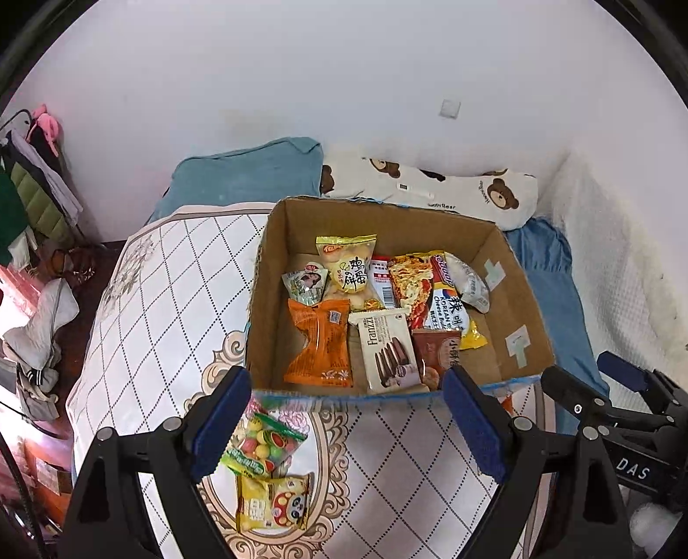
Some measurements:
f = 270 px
How much depth separates the spot at pixel 493,404 from the spot at pixel 155,175? Answer: 40.1 in
how far away is the spot at pixel 493,404 from the spot at pixel 320,478 Answer: 10.6 in
How far off is the spot at pixel 440,177 from whoever took this picture? Answer: 43.0 in
If I'm looking through this camera, how far away is the spot at pixel 281,66? Answer: 30.7 in
Give me the direct distance from the spot at pixel 281,66 to the spot at pixel 155,175. Answer: 34.1 in
